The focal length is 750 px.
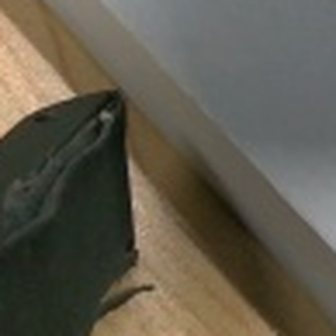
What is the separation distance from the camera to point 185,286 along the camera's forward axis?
0.365ft

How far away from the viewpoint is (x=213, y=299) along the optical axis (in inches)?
4.33

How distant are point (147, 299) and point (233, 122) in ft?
0.093

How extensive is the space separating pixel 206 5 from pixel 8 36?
0.123ft

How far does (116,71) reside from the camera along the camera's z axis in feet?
0.399

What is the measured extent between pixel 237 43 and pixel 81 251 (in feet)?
0.130

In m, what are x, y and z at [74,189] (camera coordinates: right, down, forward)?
(-0.009, 0.002, 0.080)

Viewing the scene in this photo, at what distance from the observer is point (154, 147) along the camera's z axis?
0.121 metres

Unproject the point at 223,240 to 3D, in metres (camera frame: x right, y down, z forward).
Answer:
(0.008, 0.011, 0.113)

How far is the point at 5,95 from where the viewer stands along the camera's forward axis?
12.6 centimetres

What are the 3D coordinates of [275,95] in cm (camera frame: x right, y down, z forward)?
(1.5, -1.0, 10.3)

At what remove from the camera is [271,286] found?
11.0cm

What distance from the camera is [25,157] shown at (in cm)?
7.9

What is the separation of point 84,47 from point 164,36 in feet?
0.079

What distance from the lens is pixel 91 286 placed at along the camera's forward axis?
86 millimetres

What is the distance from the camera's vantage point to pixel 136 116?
0.123 m
